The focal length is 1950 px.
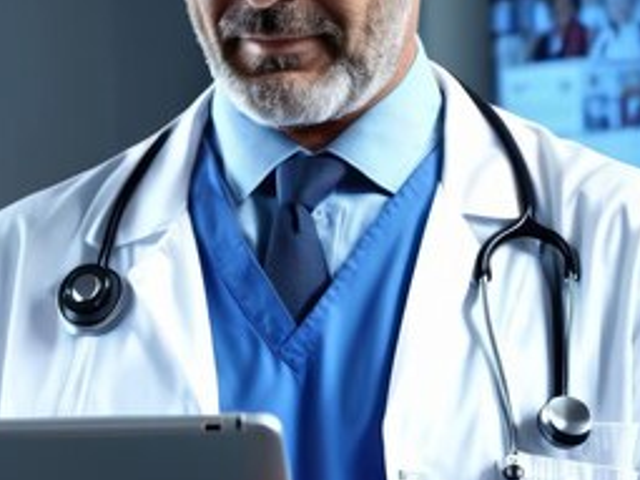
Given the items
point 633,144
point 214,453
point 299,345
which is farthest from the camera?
point 633,144

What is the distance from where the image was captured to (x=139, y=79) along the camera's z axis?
12.3 ft

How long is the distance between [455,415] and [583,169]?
0.68 feet

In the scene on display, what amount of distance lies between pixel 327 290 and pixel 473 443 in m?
0.14

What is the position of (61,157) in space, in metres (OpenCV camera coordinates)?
(-0.49, -0.16, 3.71)

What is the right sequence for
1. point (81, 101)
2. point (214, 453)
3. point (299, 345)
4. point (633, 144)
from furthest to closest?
point (81, 101) → point (633, 144) → point (299, 345) → point (214, 453)

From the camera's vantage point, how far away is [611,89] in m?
2.84

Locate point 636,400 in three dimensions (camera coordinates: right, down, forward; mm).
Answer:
(195, 99, 1230)

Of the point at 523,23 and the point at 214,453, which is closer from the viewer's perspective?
the point at 214,453

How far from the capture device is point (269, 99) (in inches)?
50.7

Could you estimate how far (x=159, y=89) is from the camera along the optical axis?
3.75 m

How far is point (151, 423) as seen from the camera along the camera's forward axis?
987 millimetres

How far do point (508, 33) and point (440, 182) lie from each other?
172 centimetres

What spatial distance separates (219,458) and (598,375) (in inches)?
13.5

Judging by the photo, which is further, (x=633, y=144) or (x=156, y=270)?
(x=633, y=144)

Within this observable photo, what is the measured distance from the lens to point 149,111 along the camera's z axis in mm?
3766

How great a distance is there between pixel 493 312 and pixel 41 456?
0.38m

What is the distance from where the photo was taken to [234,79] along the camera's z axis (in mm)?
1288

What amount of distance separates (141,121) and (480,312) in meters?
2.53

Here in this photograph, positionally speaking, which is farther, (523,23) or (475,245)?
(523,23)

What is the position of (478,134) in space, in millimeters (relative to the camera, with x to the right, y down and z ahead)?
(112, -75, 1395)

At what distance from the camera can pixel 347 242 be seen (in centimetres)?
134

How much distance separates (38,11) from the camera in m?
3.68
